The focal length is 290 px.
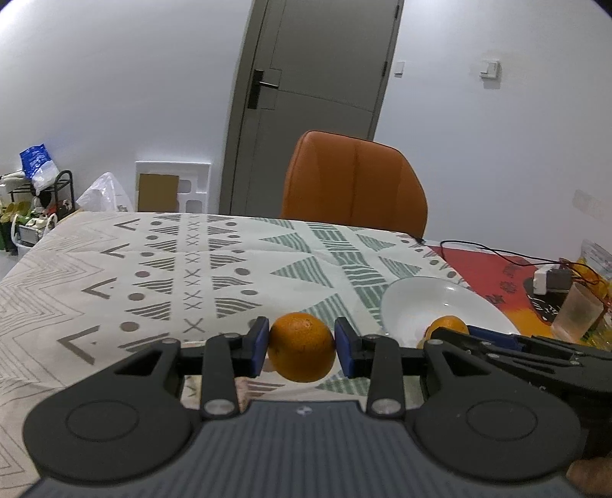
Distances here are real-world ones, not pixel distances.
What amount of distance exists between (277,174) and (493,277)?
54.63 inches

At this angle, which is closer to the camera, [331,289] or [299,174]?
[331,289]

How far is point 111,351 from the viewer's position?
0.197 m

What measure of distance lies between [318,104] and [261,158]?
18.39 inches

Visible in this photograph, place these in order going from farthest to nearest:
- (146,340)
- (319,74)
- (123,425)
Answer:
(319,74) > (146,340) > (123,425)

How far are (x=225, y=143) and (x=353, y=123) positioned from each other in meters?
0.779

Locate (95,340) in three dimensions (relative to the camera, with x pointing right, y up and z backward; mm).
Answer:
(-188, -76, -198)

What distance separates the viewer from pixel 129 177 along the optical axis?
142.1 centimetres

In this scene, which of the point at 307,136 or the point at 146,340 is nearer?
the point at 146,340

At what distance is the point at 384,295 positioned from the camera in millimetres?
302

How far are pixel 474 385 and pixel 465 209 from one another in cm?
115.7

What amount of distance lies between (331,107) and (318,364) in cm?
169.4

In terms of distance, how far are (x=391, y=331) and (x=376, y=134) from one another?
1.670 metres

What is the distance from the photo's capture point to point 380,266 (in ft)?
1.429

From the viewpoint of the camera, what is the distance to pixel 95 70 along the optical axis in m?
1.027

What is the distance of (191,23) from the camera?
1.076m

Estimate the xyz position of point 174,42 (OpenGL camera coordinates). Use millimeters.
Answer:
(-709, 1164, -1109)

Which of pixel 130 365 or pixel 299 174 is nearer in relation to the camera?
pixel 130 365

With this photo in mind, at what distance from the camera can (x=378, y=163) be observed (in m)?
0.814

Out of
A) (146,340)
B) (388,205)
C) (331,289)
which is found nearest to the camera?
(146,340)

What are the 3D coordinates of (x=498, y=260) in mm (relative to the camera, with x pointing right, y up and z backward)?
(505, -13, -613)

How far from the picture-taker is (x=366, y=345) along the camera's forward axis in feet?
0.340

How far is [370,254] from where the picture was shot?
459mm
